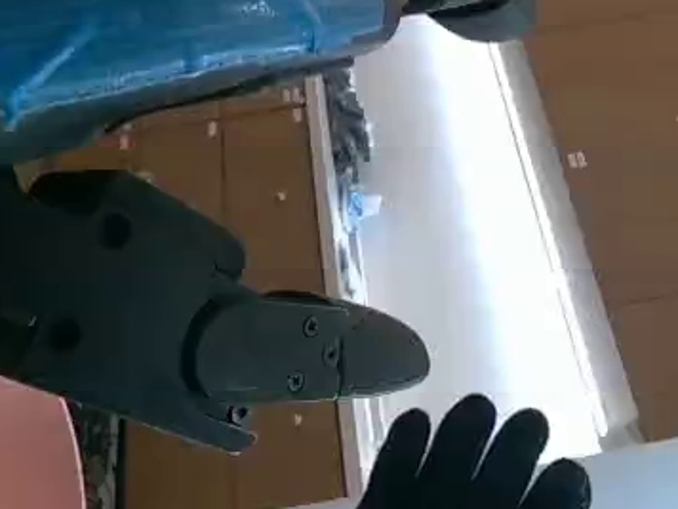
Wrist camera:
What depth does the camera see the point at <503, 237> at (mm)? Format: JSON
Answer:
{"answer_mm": 2187}
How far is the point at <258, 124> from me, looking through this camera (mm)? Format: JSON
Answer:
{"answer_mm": 2238}
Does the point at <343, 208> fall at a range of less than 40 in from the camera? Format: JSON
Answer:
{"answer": false}
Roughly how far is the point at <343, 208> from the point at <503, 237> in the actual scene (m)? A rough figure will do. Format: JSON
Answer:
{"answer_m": 0.49}
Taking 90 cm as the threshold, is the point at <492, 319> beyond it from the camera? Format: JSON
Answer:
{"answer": true}
